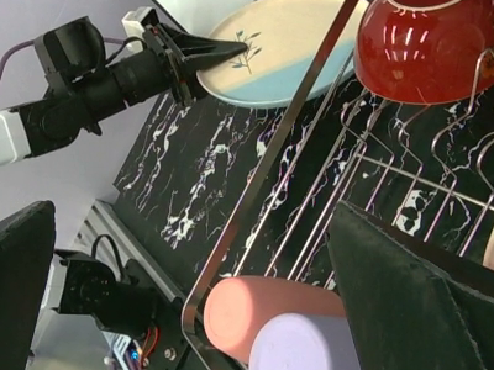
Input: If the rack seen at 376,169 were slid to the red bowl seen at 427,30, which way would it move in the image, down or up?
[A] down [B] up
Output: [B]
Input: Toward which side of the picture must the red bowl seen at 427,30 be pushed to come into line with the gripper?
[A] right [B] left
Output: [B]
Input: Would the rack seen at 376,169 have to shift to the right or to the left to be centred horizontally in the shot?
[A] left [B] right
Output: [A]
